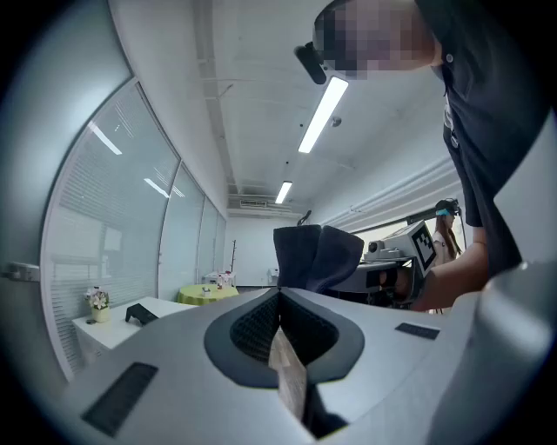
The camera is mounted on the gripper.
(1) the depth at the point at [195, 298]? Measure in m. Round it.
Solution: 1.2
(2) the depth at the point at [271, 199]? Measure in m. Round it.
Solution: 4.5
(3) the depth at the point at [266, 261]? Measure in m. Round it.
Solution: 4.4
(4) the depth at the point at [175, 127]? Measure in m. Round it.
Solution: 1.1
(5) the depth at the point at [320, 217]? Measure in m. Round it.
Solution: 3.8
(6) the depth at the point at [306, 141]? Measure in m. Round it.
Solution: 1.7
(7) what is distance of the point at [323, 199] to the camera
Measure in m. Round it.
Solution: 3.7
